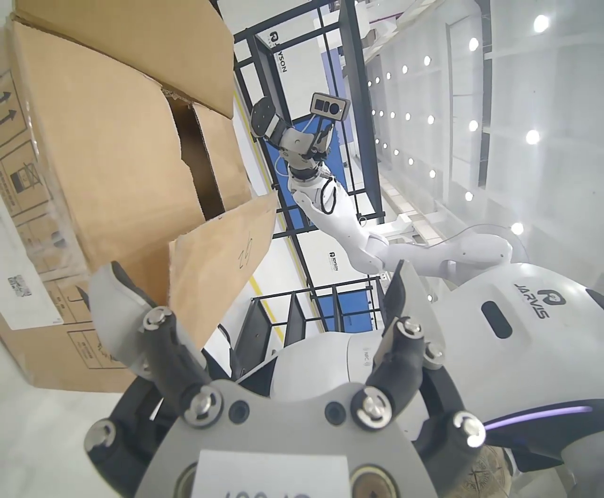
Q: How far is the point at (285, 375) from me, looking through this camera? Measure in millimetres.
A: 518 millimetres
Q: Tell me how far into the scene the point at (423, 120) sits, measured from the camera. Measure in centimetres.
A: 454 centimetres
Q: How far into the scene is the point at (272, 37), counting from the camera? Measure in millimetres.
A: 2191 millimetres
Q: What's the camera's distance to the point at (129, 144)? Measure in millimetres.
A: 155 millimetres
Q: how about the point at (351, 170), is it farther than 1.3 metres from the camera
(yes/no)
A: yes
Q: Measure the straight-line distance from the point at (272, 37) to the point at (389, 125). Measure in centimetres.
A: 406 centimetres
